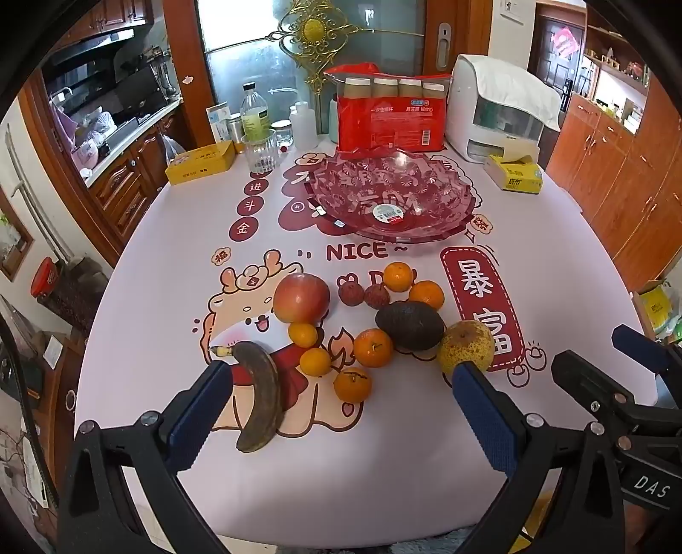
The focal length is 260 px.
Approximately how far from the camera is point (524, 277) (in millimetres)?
364

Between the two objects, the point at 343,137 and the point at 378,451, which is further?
the point at 343,137

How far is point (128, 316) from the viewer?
341 millimetres

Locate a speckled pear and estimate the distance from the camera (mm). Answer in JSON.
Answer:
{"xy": [467, 347], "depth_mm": 248}

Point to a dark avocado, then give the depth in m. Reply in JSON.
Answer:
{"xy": [408, 325], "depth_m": 0.279}

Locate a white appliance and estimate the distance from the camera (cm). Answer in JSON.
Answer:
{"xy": [498, 110], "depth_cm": 43.4}

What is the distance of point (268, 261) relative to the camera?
0.393m

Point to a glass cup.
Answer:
[259, 151]

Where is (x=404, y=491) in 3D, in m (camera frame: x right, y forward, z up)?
(0.069, 0.213, -0.216)

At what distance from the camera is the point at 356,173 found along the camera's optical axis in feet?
1.544

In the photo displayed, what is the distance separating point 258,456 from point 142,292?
0.340 meters

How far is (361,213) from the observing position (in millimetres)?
446

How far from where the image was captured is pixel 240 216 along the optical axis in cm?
46.0

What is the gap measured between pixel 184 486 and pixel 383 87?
78.2 centimetres

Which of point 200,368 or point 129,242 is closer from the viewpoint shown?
point 200,368

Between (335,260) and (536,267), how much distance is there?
1.188ft

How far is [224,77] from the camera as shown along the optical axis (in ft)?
1.654

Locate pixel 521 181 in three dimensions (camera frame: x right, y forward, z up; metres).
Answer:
(0.434, 0.474, 0.256)

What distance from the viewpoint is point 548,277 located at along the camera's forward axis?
36.3 cm

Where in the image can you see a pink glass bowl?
(361, 182)

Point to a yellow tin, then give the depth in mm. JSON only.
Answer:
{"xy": [200, 163], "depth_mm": 538}

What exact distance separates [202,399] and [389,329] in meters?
0.234

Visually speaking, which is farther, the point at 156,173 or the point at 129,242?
the point at 156,173
